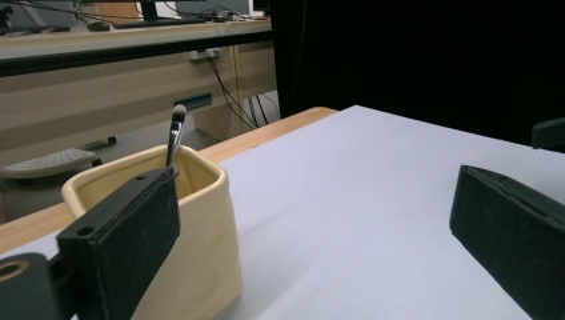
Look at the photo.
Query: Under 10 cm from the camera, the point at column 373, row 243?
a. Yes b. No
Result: b
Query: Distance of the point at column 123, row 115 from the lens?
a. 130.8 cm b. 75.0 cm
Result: a
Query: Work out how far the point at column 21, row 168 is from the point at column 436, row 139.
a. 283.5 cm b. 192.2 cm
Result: b
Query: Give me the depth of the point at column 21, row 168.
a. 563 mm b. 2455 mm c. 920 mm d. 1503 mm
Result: d
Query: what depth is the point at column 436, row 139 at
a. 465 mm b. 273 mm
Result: a
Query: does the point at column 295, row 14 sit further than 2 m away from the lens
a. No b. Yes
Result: a
